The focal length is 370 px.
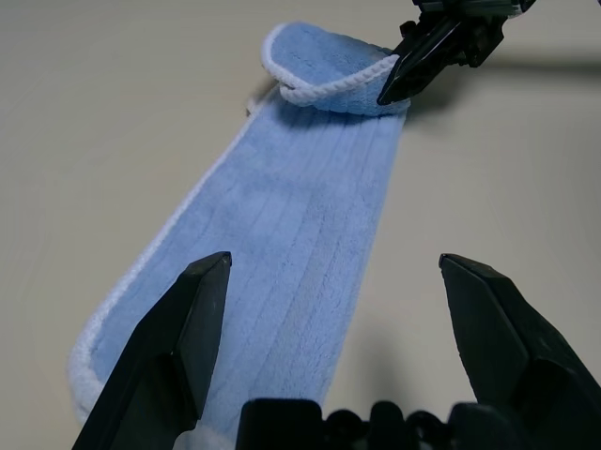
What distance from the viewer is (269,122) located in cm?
25.6

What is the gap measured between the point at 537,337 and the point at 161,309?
80 millimetres

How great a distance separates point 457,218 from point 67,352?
219mm

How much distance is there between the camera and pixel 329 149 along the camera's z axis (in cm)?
24.1

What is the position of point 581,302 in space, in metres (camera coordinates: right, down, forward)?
(0.143, 0.037, 0.179)

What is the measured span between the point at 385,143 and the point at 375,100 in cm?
3.5

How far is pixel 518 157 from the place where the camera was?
0.827 ft

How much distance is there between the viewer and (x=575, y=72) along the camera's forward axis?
326 millimetres

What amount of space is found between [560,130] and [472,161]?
8.5 cm

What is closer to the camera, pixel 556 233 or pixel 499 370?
pixel 499 370

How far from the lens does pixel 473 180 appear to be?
23.9cm

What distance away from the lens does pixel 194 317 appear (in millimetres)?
81

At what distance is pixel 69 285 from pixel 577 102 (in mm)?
390

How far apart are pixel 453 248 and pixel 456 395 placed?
8.0 cm

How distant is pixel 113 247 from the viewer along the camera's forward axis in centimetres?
20.9

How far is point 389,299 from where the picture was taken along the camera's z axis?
0.608ft

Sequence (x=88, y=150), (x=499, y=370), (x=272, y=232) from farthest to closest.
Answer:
(x=88, y=150)
(x=272, y=232)
(x=499, y=370)

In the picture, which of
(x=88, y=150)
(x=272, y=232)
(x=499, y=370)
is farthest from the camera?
(x=88, y=150)

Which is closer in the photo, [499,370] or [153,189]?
[499,370]

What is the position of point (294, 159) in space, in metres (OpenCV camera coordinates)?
(-0.001, -0.044, 0.233)

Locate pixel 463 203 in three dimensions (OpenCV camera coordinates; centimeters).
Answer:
(10.5, -1.6, 22.6)

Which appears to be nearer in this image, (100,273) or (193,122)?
(100,273)

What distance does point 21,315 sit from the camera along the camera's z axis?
0.602ft
